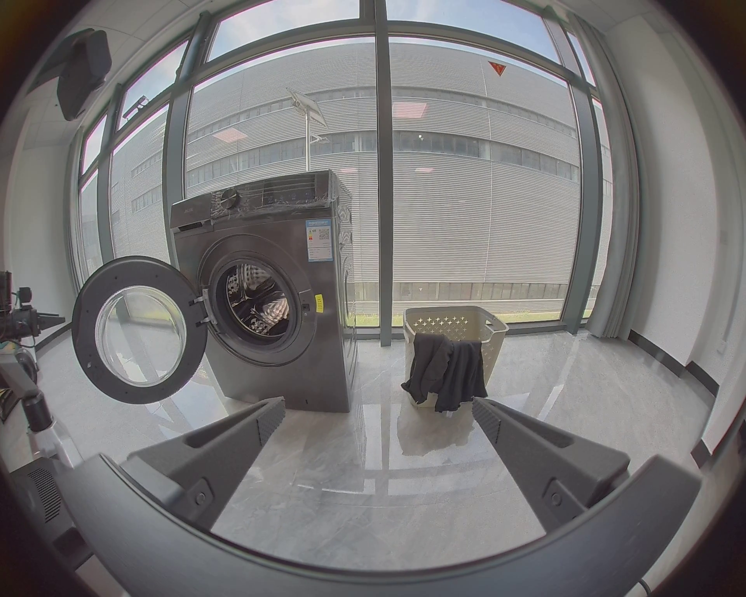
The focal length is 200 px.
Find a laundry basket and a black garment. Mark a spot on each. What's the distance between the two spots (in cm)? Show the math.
Laundry basket: at (467, 322), depth ~ 88.2 cm
Black garment: at (433, 349), depth ~ 60.9 cm
Difference across the image ~ 25.3 cm
Depth difference = 88.2 - 60.9 = 27.3 cm
Straight-line distance = sqrt(difference across the image**2 + depth difference**2) = sqrt(25.3**2 + 27.3**2) = 37.2 cm
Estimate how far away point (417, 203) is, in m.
1.05
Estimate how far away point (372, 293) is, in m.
1.24
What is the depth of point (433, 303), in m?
1.27
